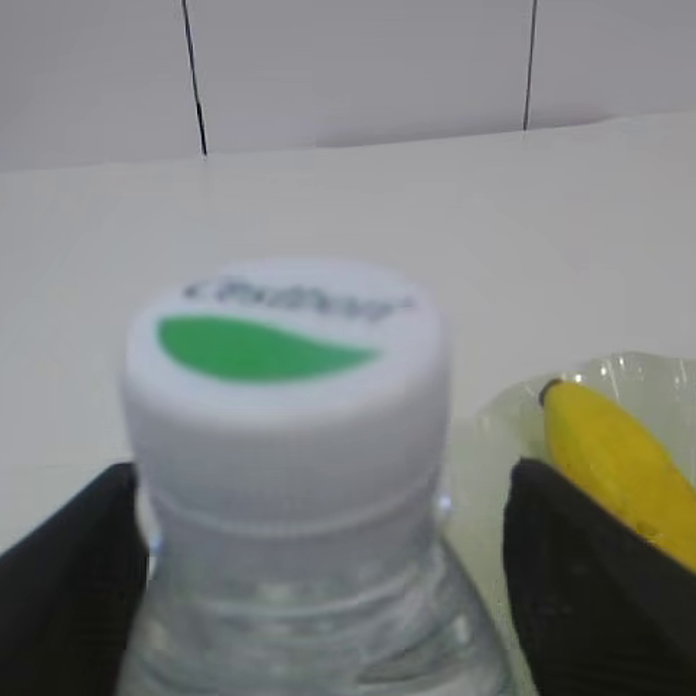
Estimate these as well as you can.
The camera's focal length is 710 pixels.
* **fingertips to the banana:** 154 mm
